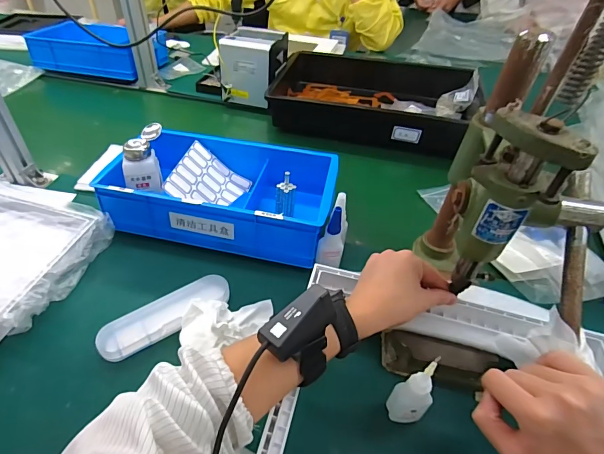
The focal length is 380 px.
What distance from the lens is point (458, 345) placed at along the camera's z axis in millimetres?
468

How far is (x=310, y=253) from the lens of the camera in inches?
21.09

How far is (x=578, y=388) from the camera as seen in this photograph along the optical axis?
1.078 ft

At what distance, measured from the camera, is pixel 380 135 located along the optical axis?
32.79 inches

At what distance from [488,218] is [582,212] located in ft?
0.273

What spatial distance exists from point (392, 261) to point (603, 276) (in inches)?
13.22

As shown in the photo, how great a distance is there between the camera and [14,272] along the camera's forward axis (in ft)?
1.611

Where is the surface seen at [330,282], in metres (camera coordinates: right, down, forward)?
(0.034, 0.072, 0.504)

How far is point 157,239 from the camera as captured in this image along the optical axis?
58.9 cm

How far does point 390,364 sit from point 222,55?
2.281 ft

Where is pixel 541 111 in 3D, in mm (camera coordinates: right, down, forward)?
(191, -94, 334)

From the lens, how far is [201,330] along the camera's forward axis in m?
0.451

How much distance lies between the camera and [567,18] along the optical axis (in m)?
1.202

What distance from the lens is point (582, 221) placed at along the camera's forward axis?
0.379 metres

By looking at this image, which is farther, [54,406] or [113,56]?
[113,56]

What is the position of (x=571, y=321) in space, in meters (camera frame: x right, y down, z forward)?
(0.236, 0.084, 0.373)

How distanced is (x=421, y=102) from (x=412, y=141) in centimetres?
18.4

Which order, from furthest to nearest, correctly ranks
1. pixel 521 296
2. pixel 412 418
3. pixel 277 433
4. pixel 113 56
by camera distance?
1. pixel 113 56
2. pixel 521 296
3. pixel 412 418
4. pixel 277 433

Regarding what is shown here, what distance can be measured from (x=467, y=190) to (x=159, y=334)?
38.4 cm

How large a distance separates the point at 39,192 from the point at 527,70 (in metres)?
0.708

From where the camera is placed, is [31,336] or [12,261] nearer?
[31,336]

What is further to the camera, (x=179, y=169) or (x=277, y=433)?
(x=179, y=169)

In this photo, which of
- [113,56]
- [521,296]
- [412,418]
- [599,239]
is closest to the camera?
[412,418]
